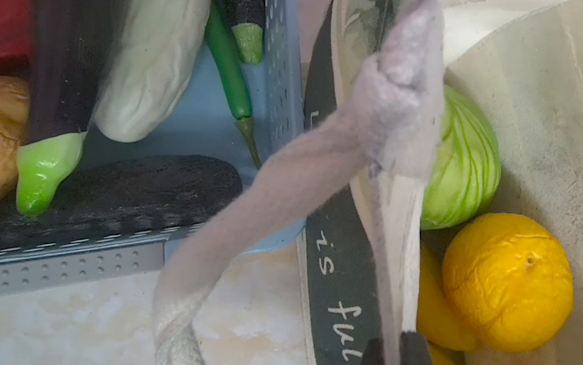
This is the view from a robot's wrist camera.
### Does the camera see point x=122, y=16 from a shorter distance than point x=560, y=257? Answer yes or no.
no

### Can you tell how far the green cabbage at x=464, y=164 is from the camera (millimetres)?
221 millimeters

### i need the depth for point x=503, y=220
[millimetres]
217 millimeters

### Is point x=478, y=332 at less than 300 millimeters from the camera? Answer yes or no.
yes

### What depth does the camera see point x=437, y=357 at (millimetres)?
224 millimeters

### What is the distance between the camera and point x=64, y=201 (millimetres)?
248 millimeters

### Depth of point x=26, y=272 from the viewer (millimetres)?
200 millimeters

